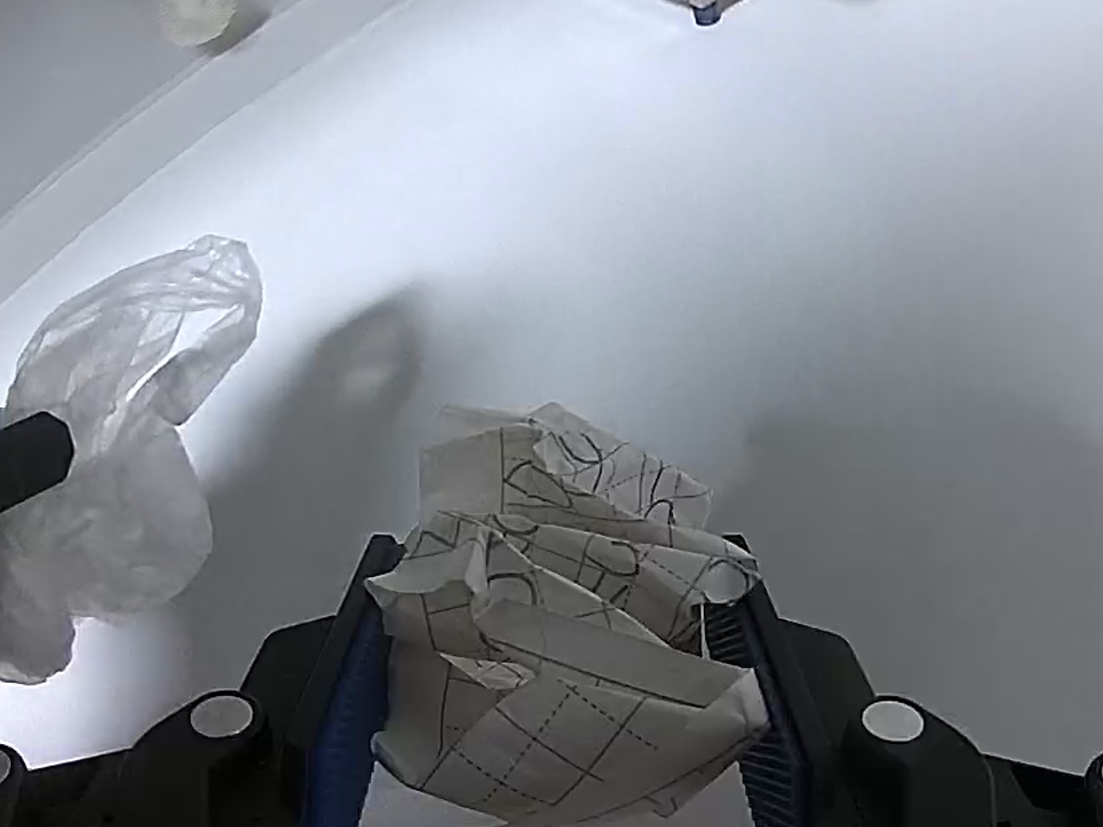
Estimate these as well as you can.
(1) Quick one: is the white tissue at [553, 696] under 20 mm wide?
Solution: No
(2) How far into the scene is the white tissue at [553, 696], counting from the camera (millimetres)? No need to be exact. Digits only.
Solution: 88
